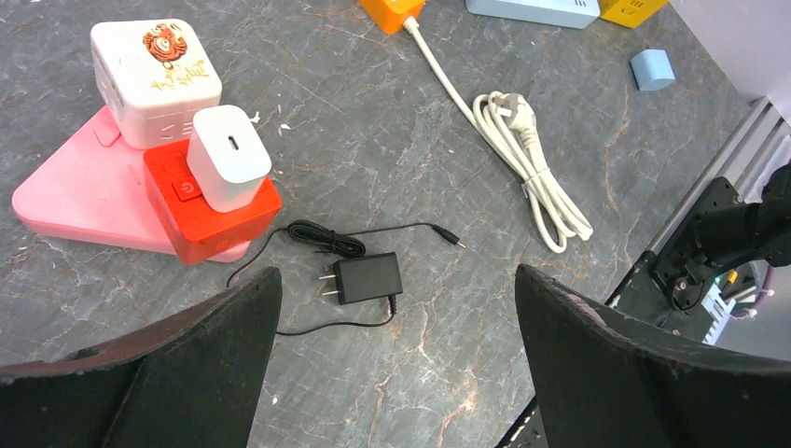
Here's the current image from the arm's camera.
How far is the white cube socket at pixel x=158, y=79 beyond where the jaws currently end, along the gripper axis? about 13.5 centimetres
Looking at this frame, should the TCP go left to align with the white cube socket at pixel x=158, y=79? yes
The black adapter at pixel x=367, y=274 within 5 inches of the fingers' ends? no
